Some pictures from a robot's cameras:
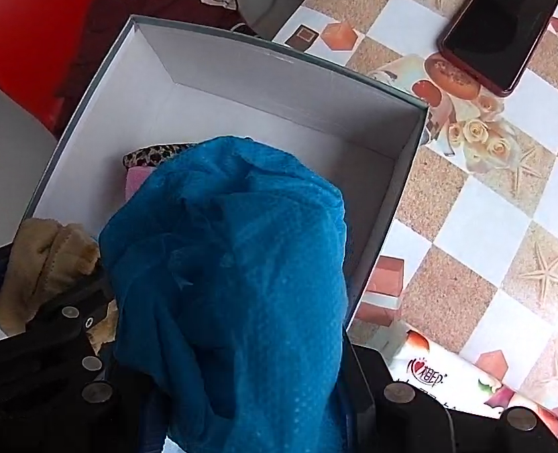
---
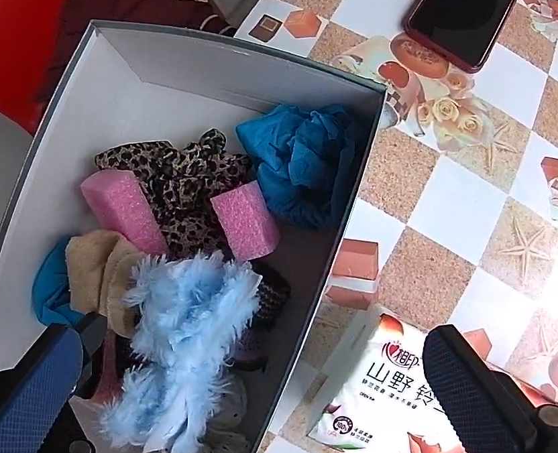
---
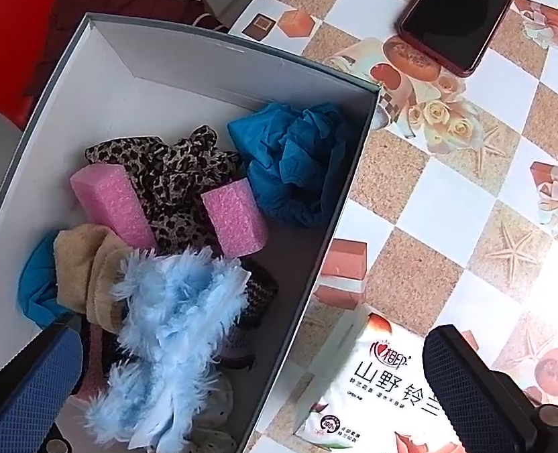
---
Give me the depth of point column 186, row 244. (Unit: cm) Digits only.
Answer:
28.1
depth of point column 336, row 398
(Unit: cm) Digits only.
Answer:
23.4
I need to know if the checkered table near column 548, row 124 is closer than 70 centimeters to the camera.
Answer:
Yes
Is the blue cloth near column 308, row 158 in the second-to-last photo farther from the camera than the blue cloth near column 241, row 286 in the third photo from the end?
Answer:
Yes
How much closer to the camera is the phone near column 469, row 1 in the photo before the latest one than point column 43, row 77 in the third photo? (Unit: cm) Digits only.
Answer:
29.1
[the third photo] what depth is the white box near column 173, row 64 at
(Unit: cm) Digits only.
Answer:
28.6
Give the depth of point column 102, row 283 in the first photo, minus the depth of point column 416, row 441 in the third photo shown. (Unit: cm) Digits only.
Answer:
-5.9
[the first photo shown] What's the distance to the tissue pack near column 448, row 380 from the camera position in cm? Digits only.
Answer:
22.4
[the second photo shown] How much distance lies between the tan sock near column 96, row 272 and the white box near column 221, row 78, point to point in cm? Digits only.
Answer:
16.1
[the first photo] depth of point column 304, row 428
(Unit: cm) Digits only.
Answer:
7.6
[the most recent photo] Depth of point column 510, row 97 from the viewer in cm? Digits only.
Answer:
31.0
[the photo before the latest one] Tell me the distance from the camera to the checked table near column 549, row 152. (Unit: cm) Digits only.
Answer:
29.5
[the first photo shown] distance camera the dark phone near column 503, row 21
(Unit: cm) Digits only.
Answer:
30.6
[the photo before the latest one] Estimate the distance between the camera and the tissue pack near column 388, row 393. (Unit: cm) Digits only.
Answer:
23.0
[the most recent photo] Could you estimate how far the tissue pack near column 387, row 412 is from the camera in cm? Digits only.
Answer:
22.9
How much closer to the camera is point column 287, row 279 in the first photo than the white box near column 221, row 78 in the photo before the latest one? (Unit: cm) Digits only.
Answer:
19.8
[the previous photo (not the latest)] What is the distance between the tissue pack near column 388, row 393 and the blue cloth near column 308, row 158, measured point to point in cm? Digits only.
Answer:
15.5
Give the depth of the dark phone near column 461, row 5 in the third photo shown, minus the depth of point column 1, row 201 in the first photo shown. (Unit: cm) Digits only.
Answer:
-65.8
